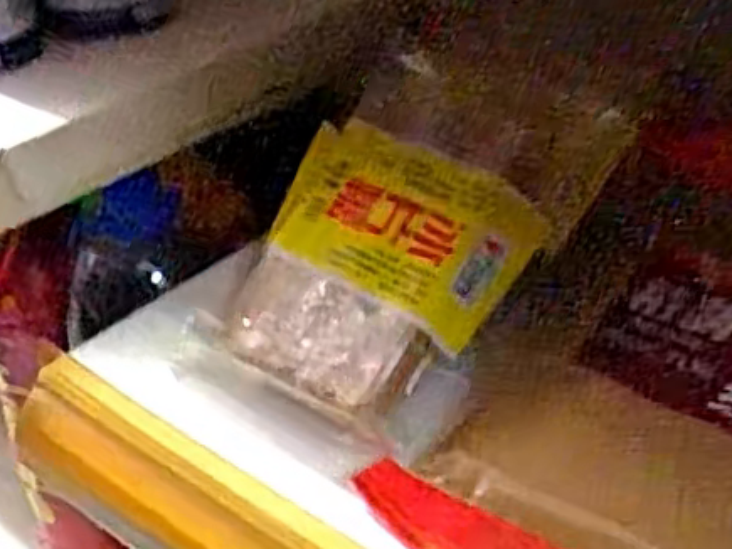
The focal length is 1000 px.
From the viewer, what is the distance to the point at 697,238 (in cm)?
38.2

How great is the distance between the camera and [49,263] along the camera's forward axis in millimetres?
548

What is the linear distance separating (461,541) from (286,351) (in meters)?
0.096

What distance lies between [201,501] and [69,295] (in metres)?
0.232

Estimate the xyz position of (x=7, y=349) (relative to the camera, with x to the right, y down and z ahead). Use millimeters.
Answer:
(-212, 44, 581)

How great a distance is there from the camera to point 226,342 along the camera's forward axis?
1.277ft

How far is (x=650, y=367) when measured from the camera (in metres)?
0.368

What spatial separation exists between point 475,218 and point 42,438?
208mm

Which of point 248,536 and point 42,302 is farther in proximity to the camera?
point 42,302

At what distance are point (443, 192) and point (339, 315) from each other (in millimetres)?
61

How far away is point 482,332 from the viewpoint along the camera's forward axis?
14.79 inches

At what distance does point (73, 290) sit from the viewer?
554 millimetres

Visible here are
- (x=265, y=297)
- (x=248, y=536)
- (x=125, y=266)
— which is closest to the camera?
(x=248, y=536)

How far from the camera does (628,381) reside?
14.40 inches

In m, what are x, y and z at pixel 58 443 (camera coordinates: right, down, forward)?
(-0.130, 0.071, 0.415)

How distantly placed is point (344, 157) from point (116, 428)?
0.141m

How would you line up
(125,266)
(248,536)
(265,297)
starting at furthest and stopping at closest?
(125,266)
(265,297)
(248,536)

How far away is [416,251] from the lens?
1.232ft

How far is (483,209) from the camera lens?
0.371 metres

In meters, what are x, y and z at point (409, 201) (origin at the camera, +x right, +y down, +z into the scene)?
(0.017, -0.028, 0.384)

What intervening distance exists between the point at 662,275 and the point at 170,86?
216 millimetres

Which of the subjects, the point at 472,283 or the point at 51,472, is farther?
the point at 51,472

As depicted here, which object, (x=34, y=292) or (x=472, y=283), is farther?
(x=34, y=292)
